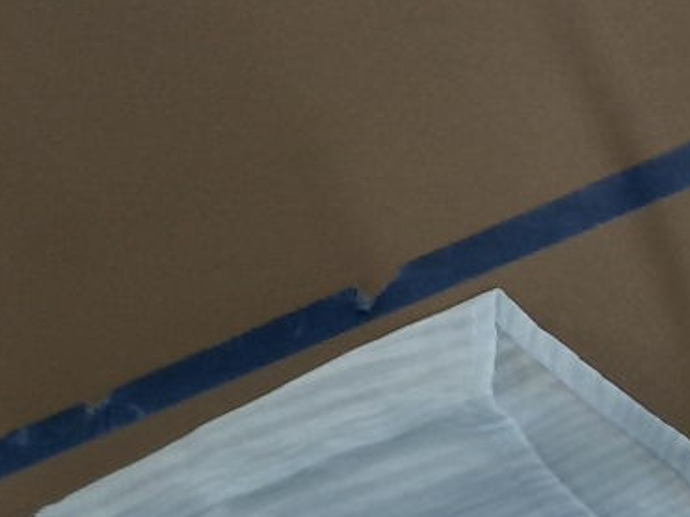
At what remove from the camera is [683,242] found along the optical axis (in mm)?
199

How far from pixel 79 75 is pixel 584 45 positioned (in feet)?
0.39

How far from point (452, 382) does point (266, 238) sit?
56mm

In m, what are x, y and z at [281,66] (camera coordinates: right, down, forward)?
(-0.015, -0.045, 0.200)

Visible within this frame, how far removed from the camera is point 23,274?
210 millimetres

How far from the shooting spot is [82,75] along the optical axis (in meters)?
0.20

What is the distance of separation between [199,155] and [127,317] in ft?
0.14

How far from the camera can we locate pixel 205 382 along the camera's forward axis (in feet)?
0.70

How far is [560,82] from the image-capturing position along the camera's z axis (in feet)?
0.64

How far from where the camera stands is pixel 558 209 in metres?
0.20

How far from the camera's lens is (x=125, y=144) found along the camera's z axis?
0.20 metres

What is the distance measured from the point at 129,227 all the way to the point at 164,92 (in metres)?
0.03

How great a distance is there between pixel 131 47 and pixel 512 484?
0.455 feet

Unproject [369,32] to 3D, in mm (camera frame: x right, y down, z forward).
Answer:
(6, -52, 198)

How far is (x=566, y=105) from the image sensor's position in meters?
0.20

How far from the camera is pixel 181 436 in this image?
21.3 cm

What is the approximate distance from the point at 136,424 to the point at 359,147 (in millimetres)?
88

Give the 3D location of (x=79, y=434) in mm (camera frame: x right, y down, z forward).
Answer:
(-67, 44, 216)
